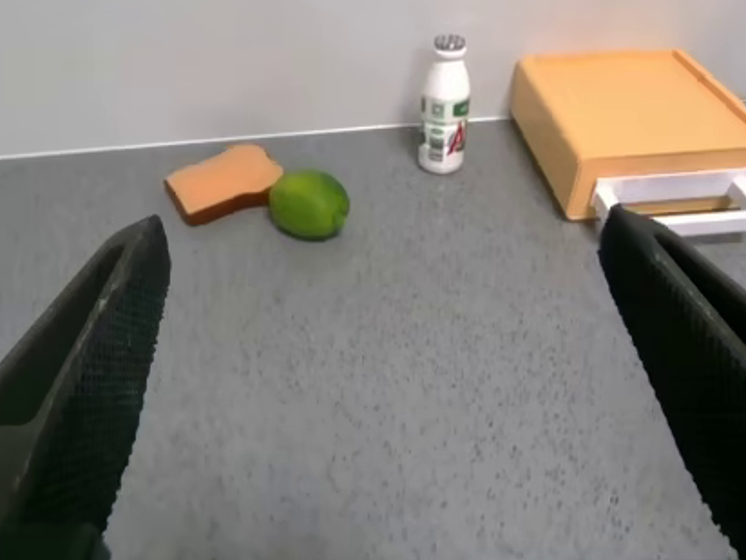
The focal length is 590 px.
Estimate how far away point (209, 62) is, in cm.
66.2
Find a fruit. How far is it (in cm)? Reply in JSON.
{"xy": [306, 194], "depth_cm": 55.1}
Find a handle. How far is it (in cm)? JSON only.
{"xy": [621, 191], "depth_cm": 55.0}
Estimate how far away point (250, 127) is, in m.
0.719
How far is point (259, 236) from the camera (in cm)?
59.0
